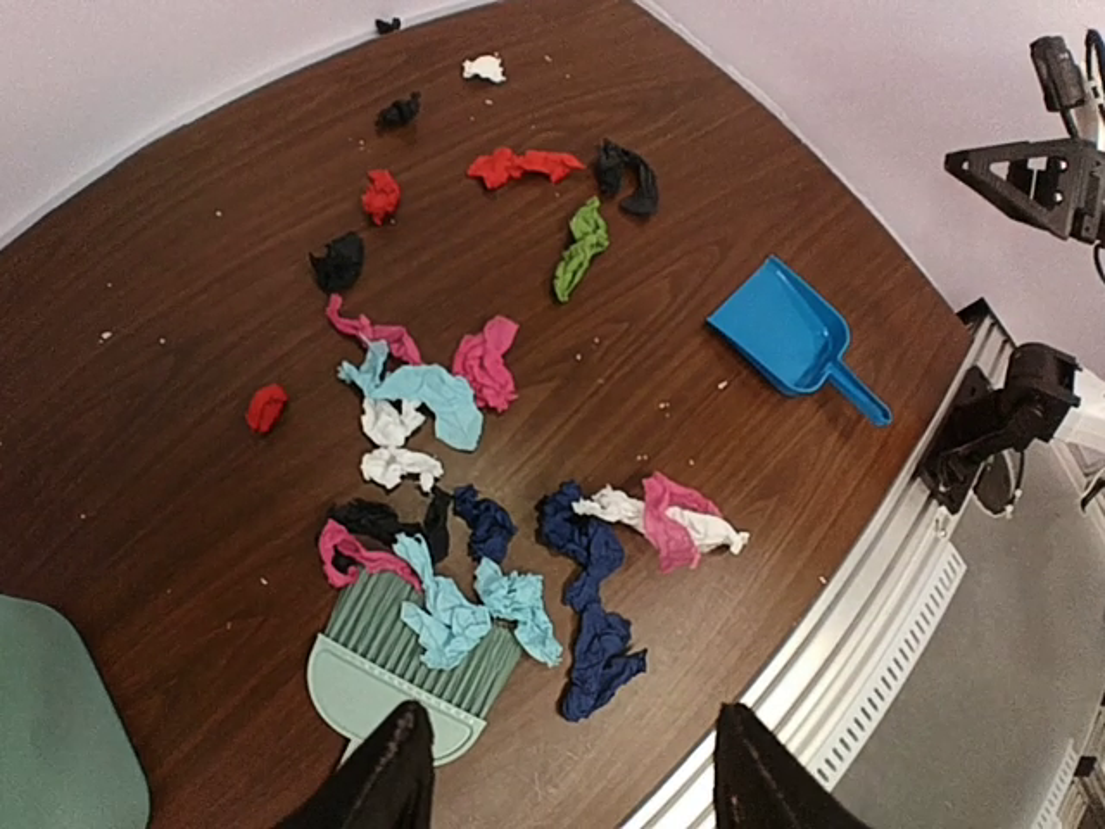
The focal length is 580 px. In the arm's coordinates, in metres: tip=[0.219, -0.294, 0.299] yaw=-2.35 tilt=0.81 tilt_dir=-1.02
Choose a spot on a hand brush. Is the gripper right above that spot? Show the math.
Hand brush: at (366, 665)
Going straight down, the gripper lands at: (465, 664)
Error right in the image ~ -0.063 m
Error up in the image ~ -0.005 m
Image right, in the arm's axes = (cos(yaw), sin(yaw)) = (cos(-2.35), sin(-2.35)) = (-0.703, -0.711)
Image up, in the arm's axes = (-sin(yaw), cos(yaw)) = (0.711, -0.703)
Move = error right * image right + error up * image up = -0.063 * (-0.703, -0.711) + (-0.005) * (0.711, -0.703) = (0.041, 0.048) m
New position = tip + move = (0.219, -0.294) + (0.041, 0.048) = (0.260, -0.246) m
Distance to move = sqrt(0.041**2 + 0.048**2) = 0.063 m
Lined up (within 0.02 m)? 0.063 >= 0.02, so no
